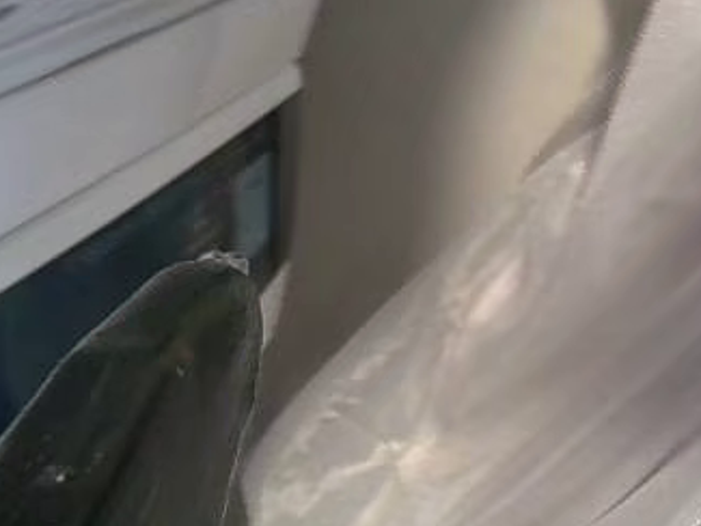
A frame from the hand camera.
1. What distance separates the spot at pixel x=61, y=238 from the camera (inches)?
9.1
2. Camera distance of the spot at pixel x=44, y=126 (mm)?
197
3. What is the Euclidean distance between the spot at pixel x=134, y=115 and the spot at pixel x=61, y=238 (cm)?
3.6
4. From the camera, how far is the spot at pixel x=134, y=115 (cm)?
23.3
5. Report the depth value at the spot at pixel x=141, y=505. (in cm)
6.8
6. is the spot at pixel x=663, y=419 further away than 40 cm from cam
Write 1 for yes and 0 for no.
0
